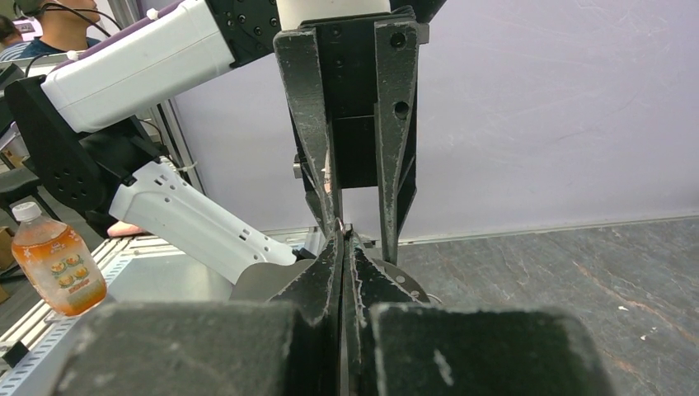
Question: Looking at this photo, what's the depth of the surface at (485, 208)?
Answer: 28.1in

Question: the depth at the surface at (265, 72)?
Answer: 23.8in

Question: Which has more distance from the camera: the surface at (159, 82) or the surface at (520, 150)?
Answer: The surface at (520, 150)

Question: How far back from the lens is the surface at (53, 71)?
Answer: 12.0in

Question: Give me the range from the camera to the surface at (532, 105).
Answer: 24.1in

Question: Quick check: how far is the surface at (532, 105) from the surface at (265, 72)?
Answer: 18.3in

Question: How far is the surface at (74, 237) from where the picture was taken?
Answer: 22.7in

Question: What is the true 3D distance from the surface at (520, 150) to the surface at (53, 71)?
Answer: 26.4in

